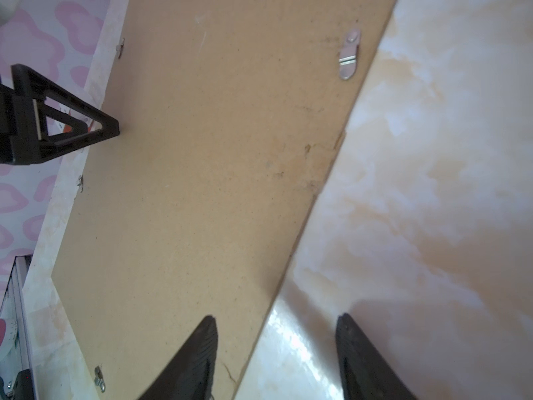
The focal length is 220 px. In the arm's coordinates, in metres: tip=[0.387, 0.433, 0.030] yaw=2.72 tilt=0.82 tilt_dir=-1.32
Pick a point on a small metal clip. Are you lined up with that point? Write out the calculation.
Small metal clip: pixel (353, 38)
Where the gripper would land if it went straight down: (292, 316)
Error right in the picture ≈ 0.036 m
Error up in the picture ≈ 0.123 m
Picture right, in the arm's axes = (cos(yaw), sin(yaw)) = (cos(2.72), sin(2.72)) = (-0.912, 0.409)
Picture up, in the arm's axes = (-sin(yaw), cos(yaw)) = (-0.409, -0.912)
Move = error right × picture right + error up × picture up = 0.036 × (-0.912, 0.409) + 0.123 × (-0.409, -0.912) = (-0.083, -0.097) m
Goal = tip + move = (0.387, 0.433) + (-0.083, -0.097) = (0.304, 0.336) m
Length of the move = √((-0.083)² + (-0.097)²) = 0.128 m
Lined up (within 0.02 m)? 0.128 ≥ 0.02, so no
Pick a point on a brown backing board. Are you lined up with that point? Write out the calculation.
Brown backing board: pixel (229, 97)
Where the gripper would land if it went straight down: (292, 316)
Error right in the picture ≈ -0.046 m
Error up in the picture ≈ 0.123 m
Picture right, in the arm's axes = (cos(yaw), sin(yaw)) = (cos(2.72), sin(2.72)) = (-0.912, 0.409)
Picture up, in the arm's axes = (-sin(yaw), cos(yaw)) = (-0.409, -0.912)
Move = error right × picture right + error up × picture up = -0.046 × (-0.912, 0.409) + 0.123 × (-0.409, -0.912) = (-0.008, -0.131) m
Goal = tip + move = (0.387, 0.433) + (-0.008, -0.131) = (0.379, 0.302) m
Length of the move = √((-0.008)² + (-0.131)²) = 0.131 m
Lined up (within 0.02 m)? 0.131 ≥ 0.02, so no
